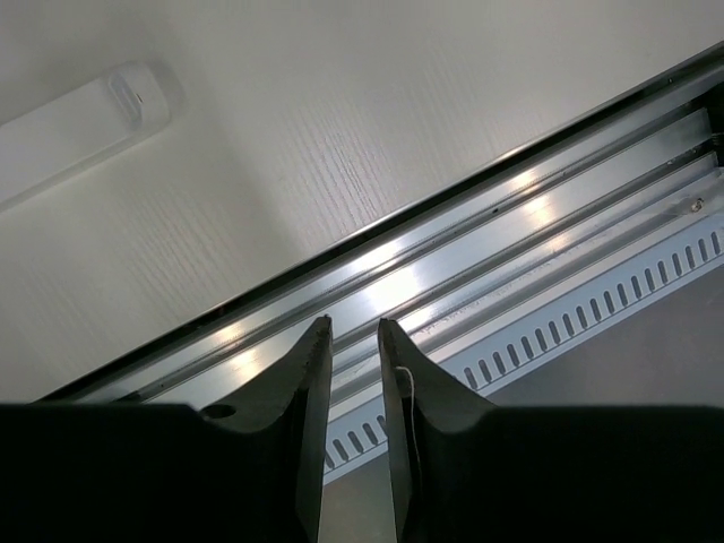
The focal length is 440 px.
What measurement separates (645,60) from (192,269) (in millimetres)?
303

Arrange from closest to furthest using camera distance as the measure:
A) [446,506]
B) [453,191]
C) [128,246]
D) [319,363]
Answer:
[446,506] → [319,363] → [128,246] → [453,191]

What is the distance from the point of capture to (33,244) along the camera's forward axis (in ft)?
0.752

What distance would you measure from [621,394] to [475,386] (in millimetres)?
118

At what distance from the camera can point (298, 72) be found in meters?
0.236

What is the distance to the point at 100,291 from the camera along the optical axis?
240 millimetres

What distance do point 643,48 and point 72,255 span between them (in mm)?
356

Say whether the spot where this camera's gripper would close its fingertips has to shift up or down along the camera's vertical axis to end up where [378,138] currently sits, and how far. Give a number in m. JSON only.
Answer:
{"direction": "up", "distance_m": 0.097}

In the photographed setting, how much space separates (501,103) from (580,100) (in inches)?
2.09

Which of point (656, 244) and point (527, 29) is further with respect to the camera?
point (656, 244)

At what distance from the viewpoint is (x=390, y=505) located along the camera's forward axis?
30.8cm

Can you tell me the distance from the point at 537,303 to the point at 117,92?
270 millimetres

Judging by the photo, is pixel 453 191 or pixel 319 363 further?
pixel 453 191

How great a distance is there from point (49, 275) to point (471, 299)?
243 mm

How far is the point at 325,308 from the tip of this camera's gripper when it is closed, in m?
0.119

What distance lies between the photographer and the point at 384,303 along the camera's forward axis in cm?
27.3

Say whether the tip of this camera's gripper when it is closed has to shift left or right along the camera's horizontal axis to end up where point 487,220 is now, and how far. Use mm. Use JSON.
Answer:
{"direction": "right", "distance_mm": 79}

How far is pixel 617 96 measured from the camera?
274mm

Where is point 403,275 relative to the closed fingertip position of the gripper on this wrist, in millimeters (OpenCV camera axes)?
(26, -19, 122)

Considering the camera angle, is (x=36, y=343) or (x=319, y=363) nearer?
(x=319, y=363)

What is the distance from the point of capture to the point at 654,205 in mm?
294

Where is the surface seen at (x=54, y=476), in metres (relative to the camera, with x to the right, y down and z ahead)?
(-0.022, 0.014, 0.030)

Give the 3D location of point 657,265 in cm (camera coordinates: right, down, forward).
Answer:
(20.5, -0.7, 30.5)

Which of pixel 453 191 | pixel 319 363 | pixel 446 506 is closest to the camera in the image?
pixel 446 506

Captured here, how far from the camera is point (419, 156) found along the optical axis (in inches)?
10.15

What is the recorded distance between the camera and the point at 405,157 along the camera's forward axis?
256mm

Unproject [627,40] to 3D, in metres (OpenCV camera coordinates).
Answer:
(0.162, -0.144, 0.267)
